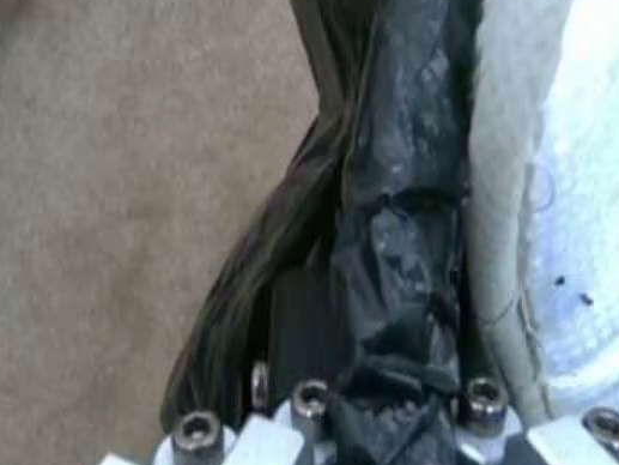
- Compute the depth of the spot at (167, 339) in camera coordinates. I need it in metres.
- 0.552 metres
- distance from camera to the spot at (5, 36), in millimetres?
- 586 millimetres
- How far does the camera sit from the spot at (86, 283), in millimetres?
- 544 millimetres
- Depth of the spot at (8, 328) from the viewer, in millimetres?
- 512 millimetres
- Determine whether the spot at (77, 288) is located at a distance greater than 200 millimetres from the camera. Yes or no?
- yes
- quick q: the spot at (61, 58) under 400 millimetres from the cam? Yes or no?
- no
